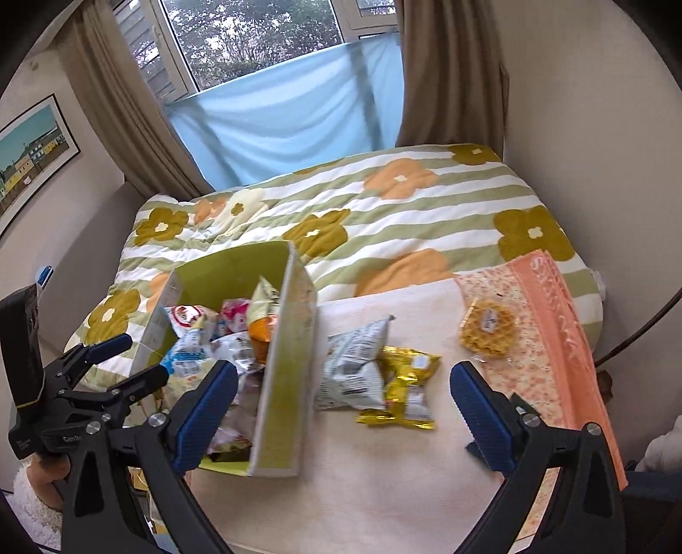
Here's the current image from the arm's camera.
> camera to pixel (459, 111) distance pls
~101.5 cm
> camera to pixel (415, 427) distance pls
~27.7 cm
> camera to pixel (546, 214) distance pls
~62.4 cm
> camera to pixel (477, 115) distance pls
~100.0 cm
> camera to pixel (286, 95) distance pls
~108.9 cm
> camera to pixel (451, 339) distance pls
~33.9 cm
